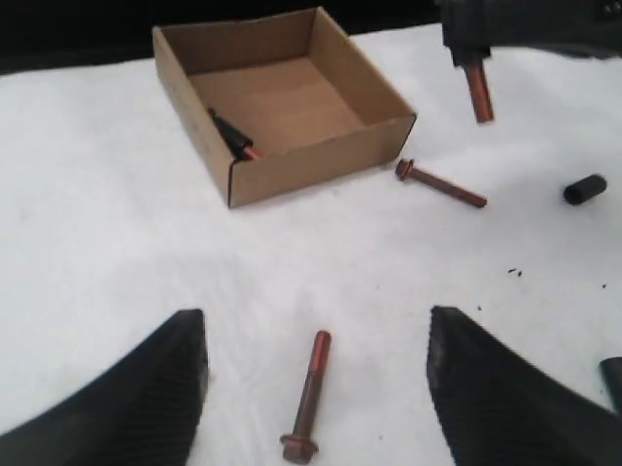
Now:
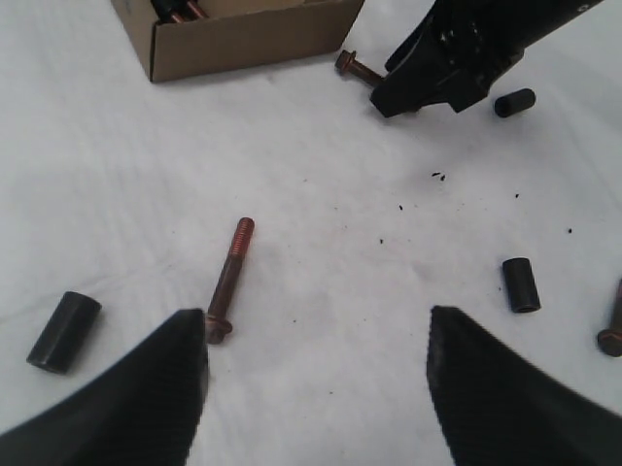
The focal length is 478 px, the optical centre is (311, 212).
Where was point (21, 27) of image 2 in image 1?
[121, 173]
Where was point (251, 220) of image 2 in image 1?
[327, 333]
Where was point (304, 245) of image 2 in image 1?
[383, 354]
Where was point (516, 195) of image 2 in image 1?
[603, 286]
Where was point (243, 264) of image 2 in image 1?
[323, 379]
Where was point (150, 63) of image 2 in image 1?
[228, 193]
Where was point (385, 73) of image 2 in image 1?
[446, 176]
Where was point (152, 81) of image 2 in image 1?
[230, 206]
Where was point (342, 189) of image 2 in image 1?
[415, 293]
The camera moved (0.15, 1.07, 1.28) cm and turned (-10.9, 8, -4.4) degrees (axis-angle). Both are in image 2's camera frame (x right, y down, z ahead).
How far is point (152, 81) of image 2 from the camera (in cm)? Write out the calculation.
In image 1: (230, 206)
Lens distortion: small
Corrected for the turn = (230, 206) rotated by (10.9, -8, 4.4) degrees = (161, 103)
Shift in y = 103 - 81 = 22 px
Pixels from centre = 103 - 212 = -109 px
Depth = (focal length * move down - pixels from centre * move ahead) / shift = (478 * 1.07 - (-109) * 1.28) / 22 = (511.46 - (-139.52)) / 22 = 650.98 / 22 = 29.6 cm
